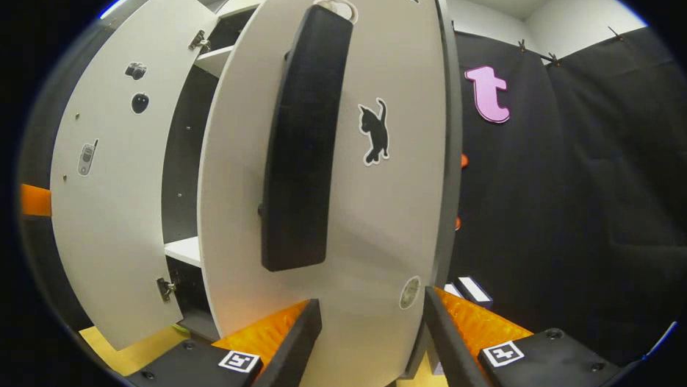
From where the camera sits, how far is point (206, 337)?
0.357 m

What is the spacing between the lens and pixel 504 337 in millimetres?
57

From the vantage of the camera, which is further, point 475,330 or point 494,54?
point 494,54

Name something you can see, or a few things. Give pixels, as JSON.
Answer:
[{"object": "long black handle", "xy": [302, 148]}]

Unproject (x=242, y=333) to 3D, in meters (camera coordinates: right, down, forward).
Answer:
(-0.046, 0.069, 0.080)

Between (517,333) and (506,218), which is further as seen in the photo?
(506,218)

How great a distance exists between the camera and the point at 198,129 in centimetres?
47.4

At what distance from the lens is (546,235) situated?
67.4 cm

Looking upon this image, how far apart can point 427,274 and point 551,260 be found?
0.869 m

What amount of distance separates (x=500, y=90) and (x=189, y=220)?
3.910ft

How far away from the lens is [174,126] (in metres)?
0.392

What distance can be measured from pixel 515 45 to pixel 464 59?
0.400 metres

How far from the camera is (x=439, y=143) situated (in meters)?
0.269

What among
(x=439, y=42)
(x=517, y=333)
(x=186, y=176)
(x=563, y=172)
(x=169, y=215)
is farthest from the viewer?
(x=563, y=172)

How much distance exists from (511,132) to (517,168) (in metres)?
0.163

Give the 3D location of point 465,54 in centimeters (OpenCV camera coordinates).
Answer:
(50.9, -69.6, 74.8)

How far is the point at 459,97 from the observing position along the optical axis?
0.898 ft

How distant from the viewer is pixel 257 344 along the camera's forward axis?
72mm
